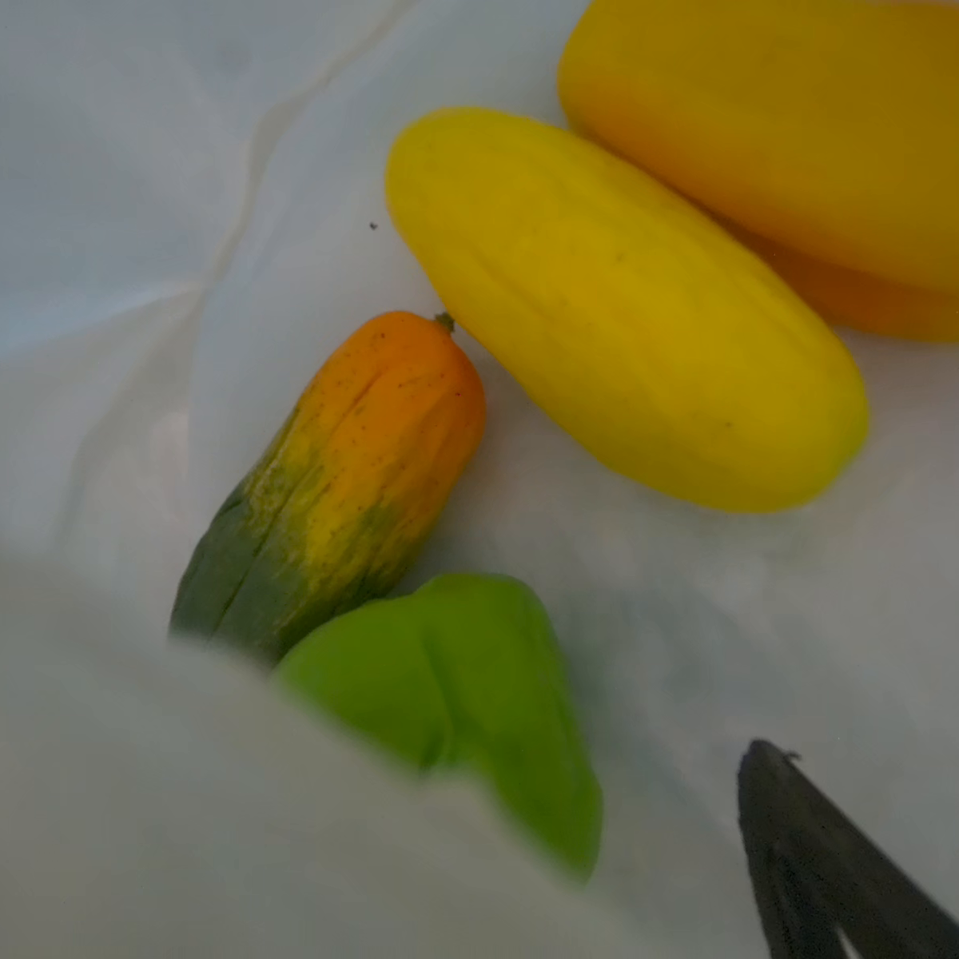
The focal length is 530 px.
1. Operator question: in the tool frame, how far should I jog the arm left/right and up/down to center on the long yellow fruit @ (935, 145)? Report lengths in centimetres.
Shift 7.6cm right and 9.2cm up.
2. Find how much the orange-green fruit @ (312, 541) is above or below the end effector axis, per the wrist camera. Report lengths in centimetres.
I'd say 1.2cm up.
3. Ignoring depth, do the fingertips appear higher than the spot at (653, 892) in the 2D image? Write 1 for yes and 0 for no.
1.
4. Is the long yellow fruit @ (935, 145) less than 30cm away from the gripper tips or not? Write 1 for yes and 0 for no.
1
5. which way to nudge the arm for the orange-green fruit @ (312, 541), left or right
I'd say left.
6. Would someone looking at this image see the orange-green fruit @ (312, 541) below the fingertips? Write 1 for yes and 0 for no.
0.
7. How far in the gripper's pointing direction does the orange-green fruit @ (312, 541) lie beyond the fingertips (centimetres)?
I'd say 4.8cm.
